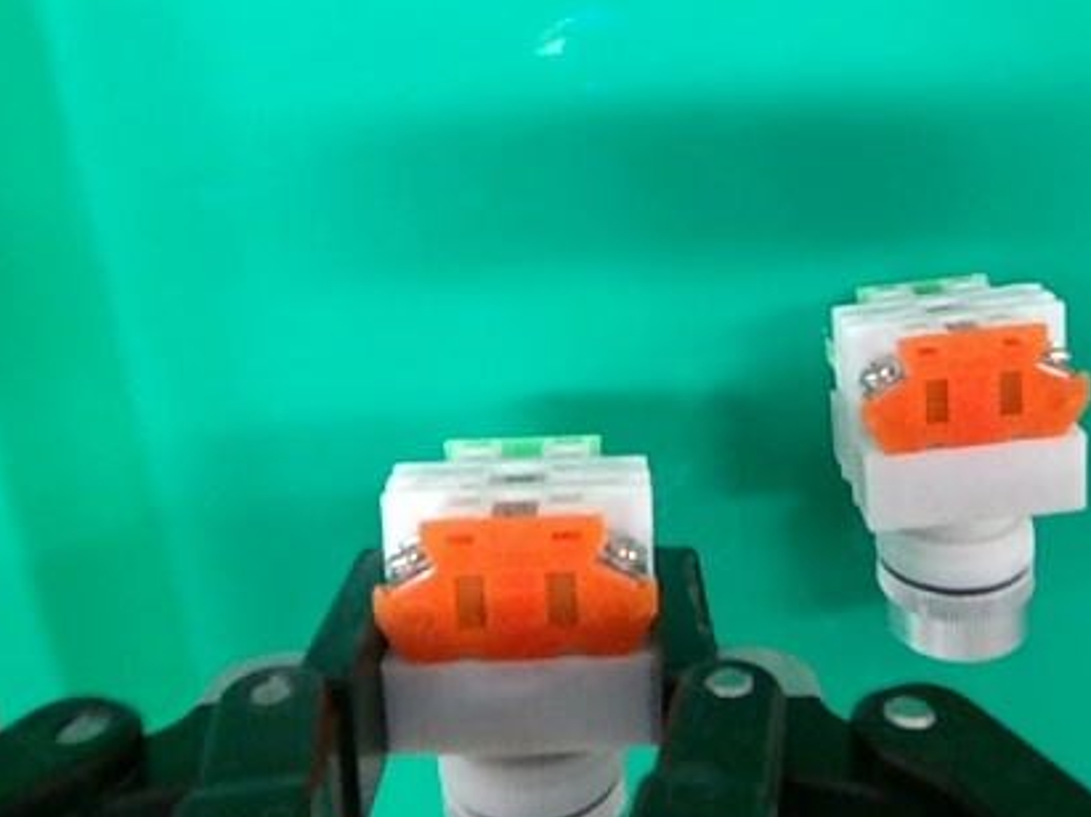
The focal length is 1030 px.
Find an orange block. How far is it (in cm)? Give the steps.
Position in the image: (524, 584)
Endpoints: (374, 591), (653, 583)
Size in pixels = √((653 - 374)² + (591 - 583)²) = 279 px
True size ≈ 3.7 cm
Depth = focal length · true size / size in pixels = 1030 · 3.7 / 279 = 13.7 cm
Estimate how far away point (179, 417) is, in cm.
20.1
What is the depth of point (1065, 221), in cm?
18.8
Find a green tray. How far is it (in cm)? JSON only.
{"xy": [359, 41], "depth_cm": 18.1}
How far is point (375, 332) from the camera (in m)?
0.196
